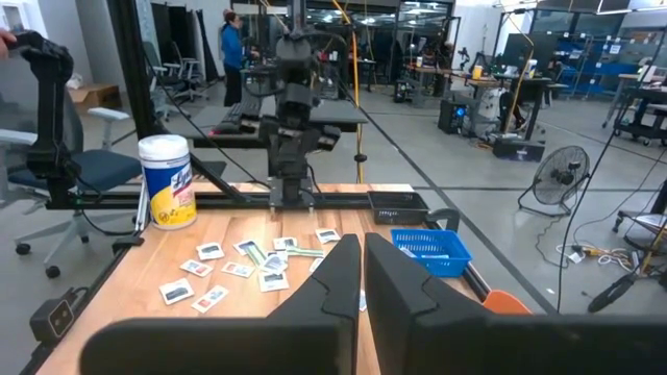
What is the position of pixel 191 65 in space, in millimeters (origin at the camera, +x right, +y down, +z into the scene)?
(-2351, -2091, 5650)

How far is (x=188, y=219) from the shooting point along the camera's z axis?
83.1cm

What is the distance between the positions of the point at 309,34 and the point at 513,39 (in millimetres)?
4807

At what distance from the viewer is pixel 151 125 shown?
813 mm

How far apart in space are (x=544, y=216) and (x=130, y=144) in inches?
168.35

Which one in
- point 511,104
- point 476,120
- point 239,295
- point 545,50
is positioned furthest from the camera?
point 476,120

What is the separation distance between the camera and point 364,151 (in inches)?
165.58

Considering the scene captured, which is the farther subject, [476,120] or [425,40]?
[425,40]

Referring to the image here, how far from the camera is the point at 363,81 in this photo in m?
6.163

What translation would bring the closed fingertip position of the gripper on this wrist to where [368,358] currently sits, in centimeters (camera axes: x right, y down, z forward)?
(4.7, 24.3, 40.8)

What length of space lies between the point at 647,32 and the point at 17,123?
760.0 centimetres

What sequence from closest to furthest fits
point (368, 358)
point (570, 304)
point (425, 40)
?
point (368, 358)
point (570, 304)
point (425, 40)

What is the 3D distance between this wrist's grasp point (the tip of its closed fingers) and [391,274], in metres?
0.034

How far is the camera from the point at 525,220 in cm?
278.9

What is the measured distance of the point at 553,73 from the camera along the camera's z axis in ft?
14.401

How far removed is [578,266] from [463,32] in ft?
14.747

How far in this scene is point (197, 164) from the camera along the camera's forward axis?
0.870 m

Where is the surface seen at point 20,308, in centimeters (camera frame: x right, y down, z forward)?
(-150.8, 58.2, 162.4)

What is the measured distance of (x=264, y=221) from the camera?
88.3 cm

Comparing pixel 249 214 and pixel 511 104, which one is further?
pixel 511 104

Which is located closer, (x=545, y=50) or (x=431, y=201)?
(x=431, y=201)

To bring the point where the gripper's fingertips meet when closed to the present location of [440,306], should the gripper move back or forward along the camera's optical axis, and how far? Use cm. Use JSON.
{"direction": "back", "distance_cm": 4.8}

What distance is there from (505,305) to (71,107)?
2511mm

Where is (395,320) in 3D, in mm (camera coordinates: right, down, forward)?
(14, 27, 70)

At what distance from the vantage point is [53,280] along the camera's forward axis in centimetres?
180.3

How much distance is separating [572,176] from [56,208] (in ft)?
11.086

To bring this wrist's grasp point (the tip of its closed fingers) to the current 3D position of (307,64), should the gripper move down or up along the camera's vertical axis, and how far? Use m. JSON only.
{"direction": "up", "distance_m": 0.237}
